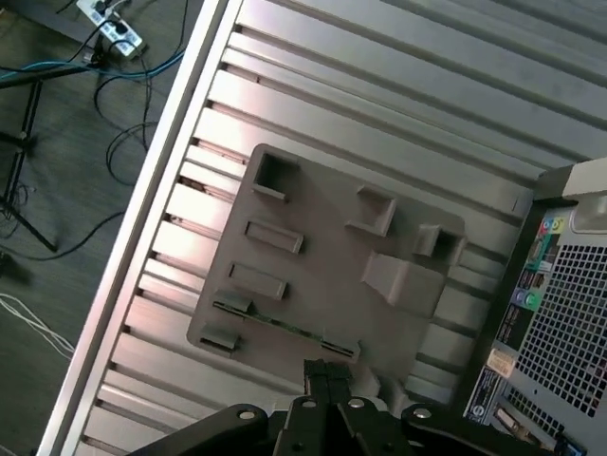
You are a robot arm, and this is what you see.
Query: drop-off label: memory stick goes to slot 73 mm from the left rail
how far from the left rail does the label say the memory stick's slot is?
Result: the label says it's 73 mm from the left rail.
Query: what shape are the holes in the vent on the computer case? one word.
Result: square
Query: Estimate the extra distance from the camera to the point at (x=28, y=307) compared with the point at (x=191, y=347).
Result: The point at (x=28, y=307) is 83.8 cm farther back.
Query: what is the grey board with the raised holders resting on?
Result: it's resting on a slatted metal table.
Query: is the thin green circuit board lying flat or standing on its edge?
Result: standing on its edge
